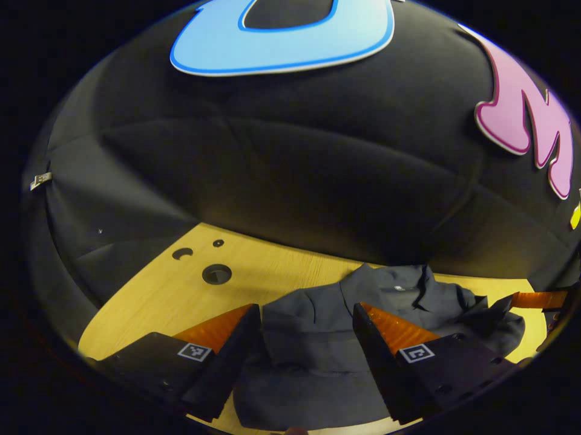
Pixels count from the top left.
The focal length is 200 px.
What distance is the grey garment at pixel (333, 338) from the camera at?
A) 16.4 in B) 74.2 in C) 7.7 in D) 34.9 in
C) 7.7 in

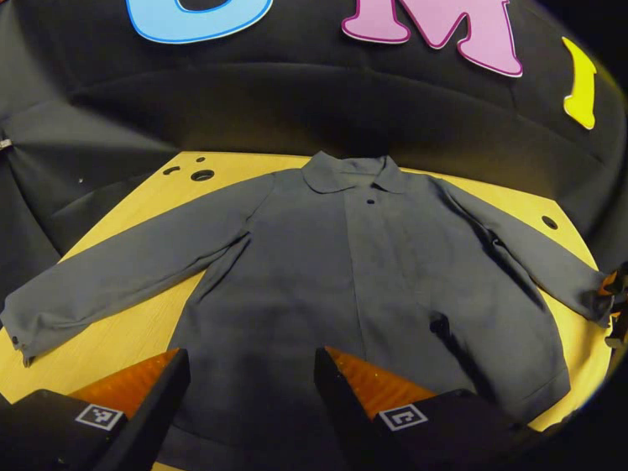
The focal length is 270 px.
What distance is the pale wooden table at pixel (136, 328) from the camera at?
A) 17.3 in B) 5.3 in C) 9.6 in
C) 9.6 in

